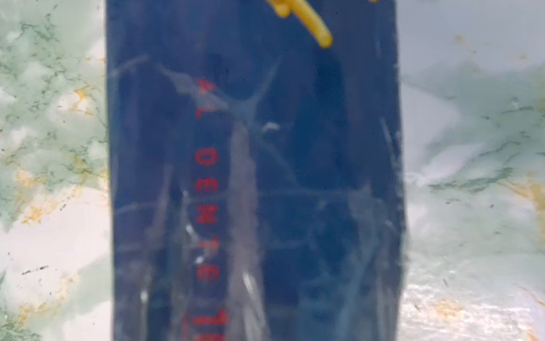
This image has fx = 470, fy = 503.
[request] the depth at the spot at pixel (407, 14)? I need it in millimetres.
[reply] 176 mm
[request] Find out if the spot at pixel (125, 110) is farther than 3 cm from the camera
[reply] yes
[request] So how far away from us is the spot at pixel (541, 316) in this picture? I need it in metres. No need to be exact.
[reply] 0.17 m
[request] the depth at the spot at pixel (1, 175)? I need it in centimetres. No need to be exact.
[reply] 29 cm
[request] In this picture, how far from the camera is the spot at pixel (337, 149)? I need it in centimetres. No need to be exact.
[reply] 7 cm
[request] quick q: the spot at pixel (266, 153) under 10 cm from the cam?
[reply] yes
